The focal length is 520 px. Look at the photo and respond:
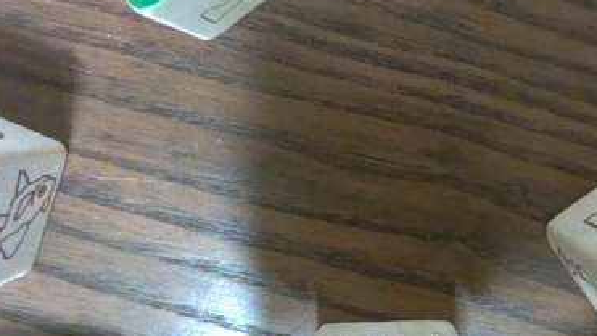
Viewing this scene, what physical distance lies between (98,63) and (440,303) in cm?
8.6

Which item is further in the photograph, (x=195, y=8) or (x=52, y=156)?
(x=52, y=156)

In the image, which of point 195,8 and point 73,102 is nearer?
point 195,8

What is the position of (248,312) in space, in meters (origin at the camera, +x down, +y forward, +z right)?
(0.032, 0.115, -0.011)

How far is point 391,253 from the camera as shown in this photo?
0.11 meters

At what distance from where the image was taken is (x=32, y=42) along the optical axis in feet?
0.38

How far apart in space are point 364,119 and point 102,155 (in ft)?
0.18

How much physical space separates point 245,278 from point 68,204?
0.131 ft

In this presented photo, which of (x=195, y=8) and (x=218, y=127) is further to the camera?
(x=218, y=127)

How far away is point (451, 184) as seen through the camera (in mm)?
106

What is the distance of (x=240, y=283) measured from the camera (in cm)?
11.5

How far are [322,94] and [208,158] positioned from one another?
27 mm

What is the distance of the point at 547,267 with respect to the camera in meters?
0.10

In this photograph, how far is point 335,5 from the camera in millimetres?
106

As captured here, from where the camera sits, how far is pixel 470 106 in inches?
4.07

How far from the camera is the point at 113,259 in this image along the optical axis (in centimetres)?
11.8

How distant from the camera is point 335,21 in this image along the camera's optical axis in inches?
4.17

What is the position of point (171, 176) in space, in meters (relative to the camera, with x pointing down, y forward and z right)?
(0.002, 0.114, -0.026)

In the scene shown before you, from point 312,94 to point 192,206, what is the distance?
0.114 ft

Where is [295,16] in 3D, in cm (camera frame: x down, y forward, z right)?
(-3.0, 10.7, 0.0)
